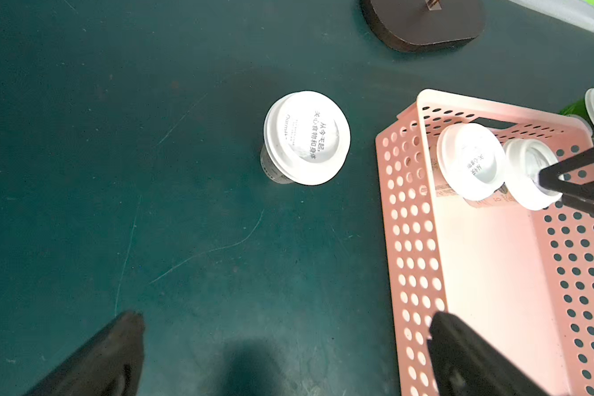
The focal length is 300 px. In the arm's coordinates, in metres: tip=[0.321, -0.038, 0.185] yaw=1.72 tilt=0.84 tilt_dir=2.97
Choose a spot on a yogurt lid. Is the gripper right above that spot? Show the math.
Yogurt lid: at (306, 126)
Going straight down, the gripper lands at: (219, 290)
Offset right in the picture ~ 0.053 m
Offset up in the picture ~ 0.119 m
Picture right, in the arm's axes = (cos(yaw), sin(yaw)) = (cos(1.72), sin(1.72)) = (-0.149, 0.989)
Picture up, in the arm's axes = (-sin(yaw), cos(yaw)) = (-0.989, -0.149)
Move = offset right * picture right + offset up * picture up = 0.053 * (-0.149, 0.989) + 0.119 * (-0.989, -0.149) = (-0.126, 0.035) m
Goal = tip + move = (0.321, -0.038) + (-0.126, 0.035) = (0.195, -0.003) m
Distance to move = sqrt((-0.126)**2 + 0.035**2) = 0.131 m
Lined up (within 0.02 m)? 0.131 >= 0.02, so no
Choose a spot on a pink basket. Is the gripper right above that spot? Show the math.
Pink basket: at (533, 274)
Going straight down, the gripper lands at: (219, 290)
Offset right in the picture ~ 0.382 m
Offset up in the picture ~ 0.007 m
Picture right, in the arm's axes = (cos(yaw), sin(yaw)) = (cos(1.72), sin(1.72)) = (-0.149, 0.989)
Picture up, in the arm's axes = (-sin(yaw), cos(yaw)) = (-0.989, -0.149)
Move = offset right * picture right + offset up * picture up = 0.382 * (-0.149, 0.989) + 0.007 * (-0.989, -0.149) = (-0.064, 0.377) m
Goal = tip + move = (0.321, -0.038) + (-0.064, 0.377) = (0.257, 0.339) m
Distance to move = sqrt((-0.064)**2 + 0.377**2) = 0.382 m
Lined up (within 0.02 m)? 0.382 >= 0.02, so no
